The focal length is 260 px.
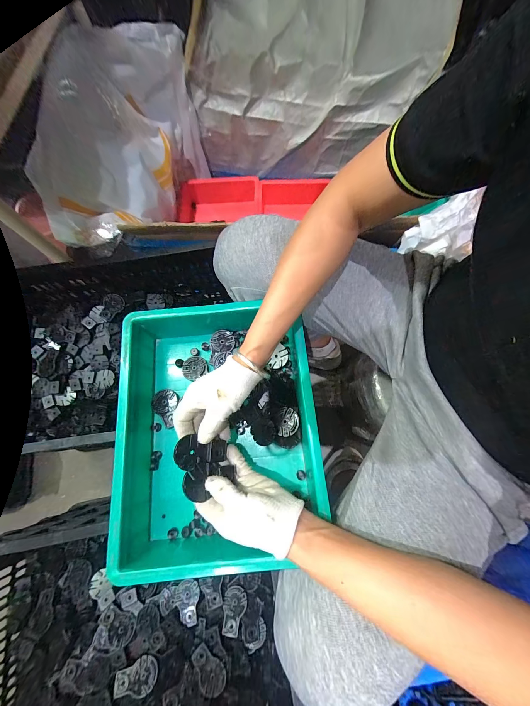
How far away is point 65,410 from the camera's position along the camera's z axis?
21.46 inches

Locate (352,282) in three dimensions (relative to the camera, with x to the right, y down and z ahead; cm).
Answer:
(12.7, -10.3, 37.0)

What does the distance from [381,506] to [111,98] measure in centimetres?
97.4

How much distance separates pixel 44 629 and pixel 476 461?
0.75m

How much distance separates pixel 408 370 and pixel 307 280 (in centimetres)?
22.3

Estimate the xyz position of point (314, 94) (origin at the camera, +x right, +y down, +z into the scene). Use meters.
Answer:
(0.130, -0.682, 0.674)

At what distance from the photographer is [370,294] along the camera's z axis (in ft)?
1.25

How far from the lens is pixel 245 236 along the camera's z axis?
1.124ft

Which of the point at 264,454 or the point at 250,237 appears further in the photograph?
the point at 264,454

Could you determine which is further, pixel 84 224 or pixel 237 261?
pixel 84 224

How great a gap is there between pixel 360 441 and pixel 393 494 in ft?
1.19

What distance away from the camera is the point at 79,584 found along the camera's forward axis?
47.0 centimetres

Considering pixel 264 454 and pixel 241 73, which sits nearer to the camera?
pixel 264 454

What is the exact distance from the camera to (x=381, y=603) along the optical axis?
21.8 cm

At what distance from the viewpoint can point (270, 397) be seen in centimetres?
41.4

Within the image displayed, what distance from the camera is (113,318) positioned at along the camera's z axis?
58.3cm

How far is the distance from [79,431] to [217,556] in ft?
1.37

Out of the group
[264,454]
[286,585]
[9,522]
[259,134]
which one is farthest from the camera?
[259,134]

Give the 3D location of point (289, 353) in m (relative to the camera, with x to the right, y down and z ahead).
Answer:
(0.041, 0.000, 0.431)

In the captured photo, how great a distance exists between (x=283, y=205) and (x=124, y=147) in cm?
49.3

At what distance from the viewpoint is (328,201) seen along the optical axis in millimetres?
286

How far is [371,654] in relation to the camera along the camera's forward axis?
0.23 metres

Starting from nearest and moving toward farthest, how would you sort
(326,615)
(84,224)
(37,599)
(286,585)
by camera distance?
(326,615), (286,585), (37,599), (84,224)
